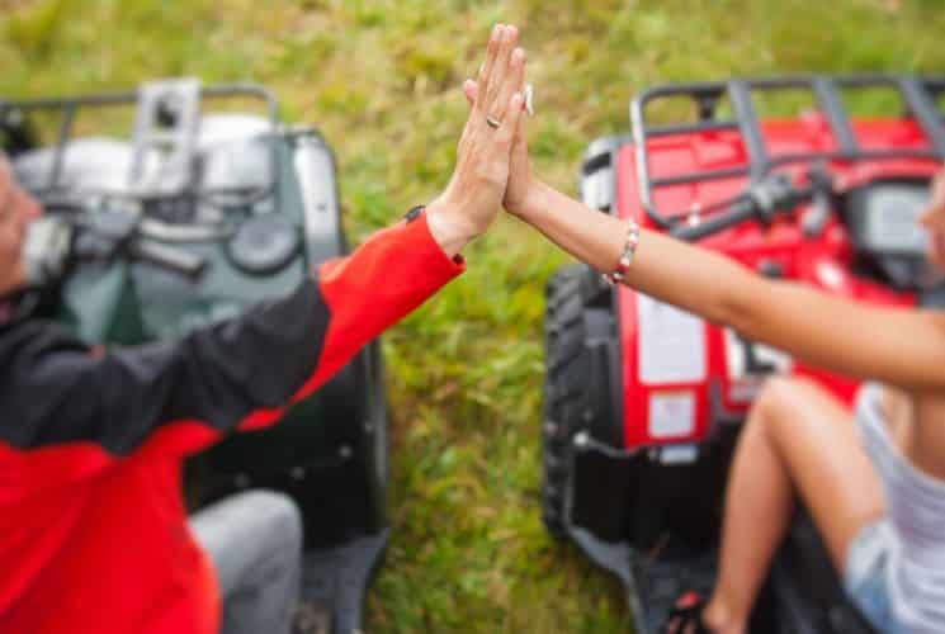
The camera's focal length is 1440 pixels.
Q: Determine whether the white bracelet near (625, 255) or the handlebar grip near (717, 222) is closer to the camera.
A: the white bracelet
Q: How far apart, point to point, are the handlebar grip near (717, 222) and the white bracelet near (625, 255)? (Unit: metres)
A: 0.36 metres
